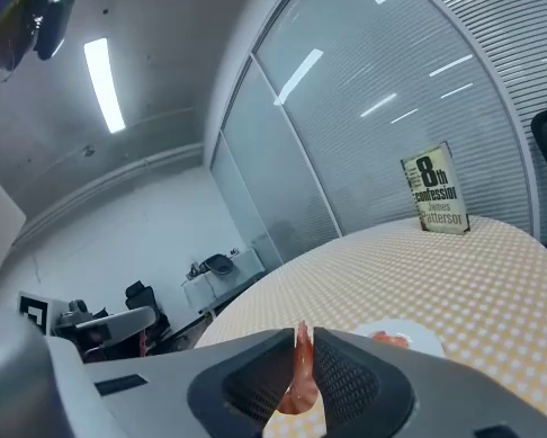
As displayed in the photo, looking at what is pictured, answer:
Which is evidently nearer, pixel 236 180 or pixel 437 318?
pixel 437 318

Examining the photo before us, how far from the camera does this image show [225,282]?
2.441 metres

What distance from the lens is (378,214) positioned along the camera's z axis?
85.5 centimetres

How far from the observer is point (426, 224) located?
0.418m

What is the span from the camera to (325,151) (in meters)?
1.021

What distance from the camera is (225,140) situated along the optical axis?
2.144 metres

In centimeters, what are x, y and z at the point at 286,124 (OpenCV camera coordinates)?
(7.8, -70.3, 120.8)

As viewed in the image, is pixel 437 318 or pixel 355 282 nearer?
pixel 437 318

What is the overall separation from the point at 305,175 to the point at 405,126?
2.417 ft

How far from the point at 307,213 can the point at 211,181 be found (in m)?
2.383

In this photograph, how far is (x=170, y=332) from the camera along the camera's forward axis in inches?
89.10

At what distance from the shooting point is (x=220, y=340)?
414 mm

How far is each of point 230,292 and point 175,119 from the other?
117.56 inches

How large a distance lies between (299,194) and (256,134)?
733 mm

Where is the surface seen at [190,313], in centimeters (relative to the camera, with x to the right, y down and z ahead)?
(-143.5, 151.3, 248.9)

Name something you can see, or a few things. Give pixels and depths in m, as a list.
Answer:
- shrimp (302, 366): 0.082 m

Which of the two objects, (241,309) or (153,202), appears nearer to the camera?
(241,309)

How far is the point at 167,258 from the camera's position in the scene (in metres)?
2.615
